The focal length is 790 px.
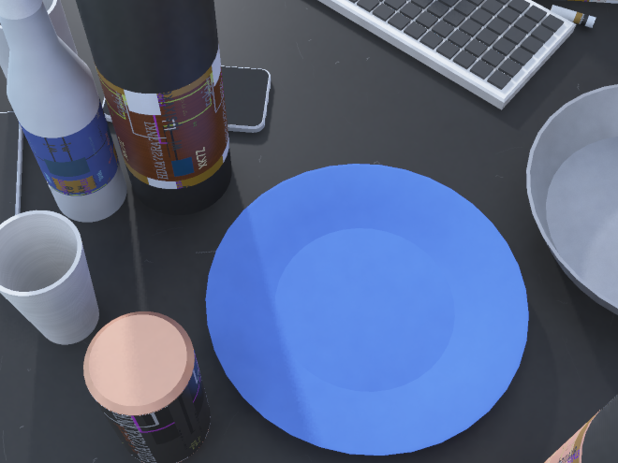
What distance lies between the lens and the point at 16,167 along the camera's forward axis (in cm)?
67.4

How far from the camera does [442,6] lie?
30.42 inches

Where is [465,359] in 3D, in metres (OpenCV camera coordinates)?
(0.117, 0.096, 0.592)

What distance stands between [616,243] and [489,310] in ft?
0.435

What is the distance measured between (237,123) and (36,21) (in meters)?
0.241

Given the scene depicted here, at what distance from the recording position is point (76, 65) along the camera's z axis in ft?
1.765

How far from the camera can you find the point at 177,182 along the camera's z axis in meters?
0.621

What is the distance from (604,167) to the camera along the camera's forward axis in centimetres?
69.2

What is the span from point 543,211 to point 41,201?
16.64 inches

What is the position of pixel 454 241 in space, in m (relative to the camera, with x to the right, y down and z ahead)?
(0.118, 0.008, 0.642)

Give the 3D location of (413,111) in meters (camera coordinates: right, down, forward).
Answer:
(0.096, -0.110, 0.725)

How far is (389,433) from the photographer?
1.816 feet

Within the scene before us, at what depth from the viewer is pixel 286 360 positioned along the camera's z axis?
59.1cm

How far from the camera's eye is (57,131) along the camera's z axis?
0.553 metres

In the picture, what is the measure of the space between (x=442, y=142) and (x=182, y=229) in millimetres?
244

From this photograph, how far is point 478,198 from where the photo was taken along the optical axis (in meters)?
0.678
